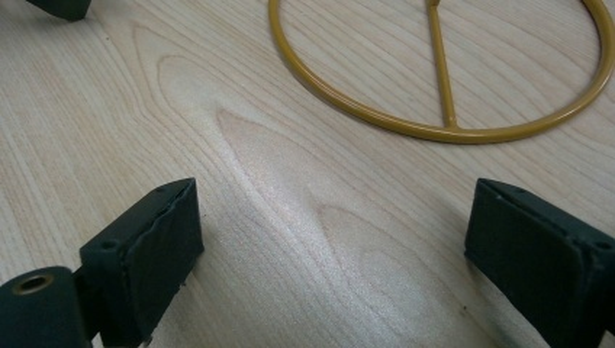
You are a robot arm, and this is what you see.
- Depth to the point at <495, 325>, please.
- 8.8 centimetres
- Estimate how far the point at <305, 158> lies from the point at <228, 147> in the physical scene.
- 2.9 centimetres
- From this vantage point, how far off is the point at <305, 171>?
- 11.1 centimetres
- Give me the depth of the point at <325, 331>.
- 8.7 centimetres
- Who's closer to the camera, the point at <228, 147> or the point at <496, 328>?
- the point at <496, 328>
